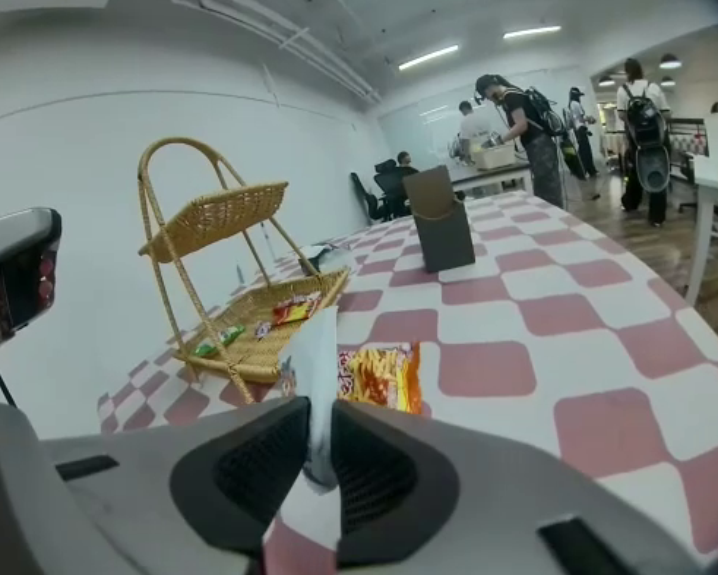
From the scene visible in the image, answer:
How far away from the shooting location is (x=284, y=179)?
1836mm

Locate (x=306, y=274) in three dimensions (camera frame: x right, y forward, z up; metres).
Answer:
(-0.142, 0.585, 0.036)

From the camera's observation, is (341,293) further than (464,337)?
Yes

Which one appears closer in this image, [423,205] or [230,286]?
[423,205]

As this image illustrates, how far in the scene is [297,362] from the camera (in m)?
0.119

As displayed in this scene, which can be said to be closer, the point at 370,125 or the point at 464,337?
the point at 464,337

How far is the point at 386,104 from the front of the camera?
13.524 ft

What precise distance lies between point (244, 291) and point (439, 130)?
203.19 inches

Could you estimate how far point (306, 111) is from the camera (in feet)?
7.513

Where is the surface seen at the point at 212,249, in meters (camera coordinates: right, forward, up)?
(-0.906, 1.178, 0.240)

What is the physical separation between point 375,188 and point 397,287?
160.12 inches

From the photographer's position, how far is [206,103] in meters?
1.100

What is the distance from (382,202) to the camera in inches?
143.24

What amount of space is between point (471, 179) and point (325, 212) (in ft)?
5.191

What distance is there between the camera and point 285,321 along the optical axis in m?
0.324

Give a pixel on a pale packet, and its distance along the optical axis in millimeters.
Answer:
(318, 351), 114 millimeters

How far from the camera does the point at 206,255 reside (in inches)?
44.91

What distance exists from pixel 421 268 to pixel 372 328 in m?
0.171
